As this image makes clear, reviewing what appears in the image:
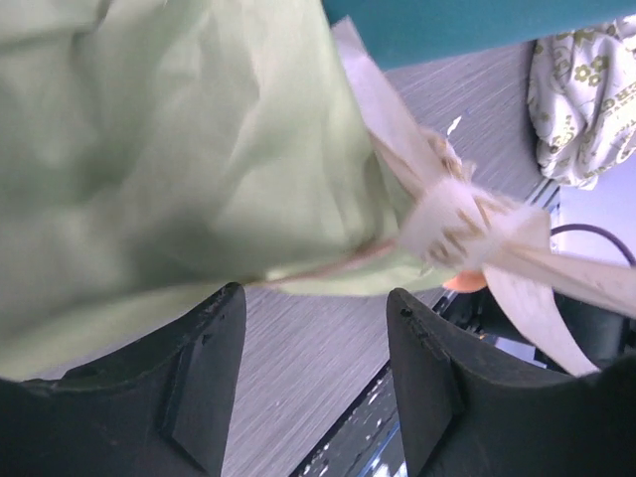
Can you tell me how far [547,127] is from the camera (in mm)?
493

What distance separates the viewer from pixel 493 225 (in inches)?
5.14

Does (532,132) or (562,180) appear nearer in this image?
(532,132)

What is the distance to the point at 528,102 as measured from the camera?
20.04 inches

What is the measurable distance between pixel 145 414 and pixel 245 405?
196 millimetres

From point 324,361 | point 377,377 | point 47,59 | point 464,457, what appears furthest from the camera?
point 377,377

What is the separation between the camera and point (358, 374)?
1.073ft

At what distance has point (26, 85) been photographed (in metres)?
0.107

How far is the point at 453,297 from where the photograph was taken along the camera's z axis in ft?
1.422

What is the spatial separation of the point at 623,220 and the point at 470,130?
1.258 ft

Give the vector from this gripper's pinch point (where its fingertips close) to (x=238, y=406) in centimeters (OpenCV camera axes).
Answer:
(-4.4, 7.7, 9.3)

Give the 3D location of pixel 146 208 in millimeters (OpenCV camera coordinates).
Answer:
(-47, -8, 117)

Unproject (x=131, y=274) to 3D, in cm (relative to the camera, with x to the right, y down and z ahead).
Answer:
(-5.3, 1.0, 12.2)

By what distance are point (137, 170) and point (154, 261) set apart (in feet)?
0.087

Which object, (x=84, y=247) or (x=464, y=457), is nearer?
(x=464, y=457)

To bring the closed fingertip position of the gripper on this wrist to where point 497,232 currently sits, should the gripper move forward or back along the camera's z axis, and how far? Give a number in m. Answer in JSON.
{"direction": "back", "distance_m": 0.019}

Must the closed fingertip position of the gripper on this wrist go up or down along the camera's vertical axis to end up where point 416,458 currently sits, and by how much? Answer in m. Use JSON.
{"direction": "down", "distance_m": 0.032}

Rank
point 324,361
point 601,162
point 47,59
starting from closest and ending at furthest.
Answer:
point 47,59 < point 324,361 < point 601,162

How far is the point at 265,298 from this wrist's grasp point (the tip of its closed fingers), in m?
0.103

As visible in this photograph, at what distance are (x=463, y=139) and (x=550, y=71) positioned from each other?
17.3 centimetres

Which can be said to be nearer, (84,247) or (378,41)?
(84,247)

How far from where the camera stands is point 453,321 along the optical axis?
0.431 m

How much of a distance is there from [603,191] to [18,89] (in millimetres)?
721

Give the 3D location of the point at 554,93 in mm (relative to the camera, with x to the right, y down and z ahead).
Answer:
(266, -163, 479)

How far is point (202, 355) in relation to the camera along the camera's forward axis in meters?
0.094

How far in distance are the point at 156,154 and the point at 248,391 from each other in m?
0.172

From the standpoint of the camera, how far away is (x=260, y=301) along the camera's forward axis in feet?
0.800
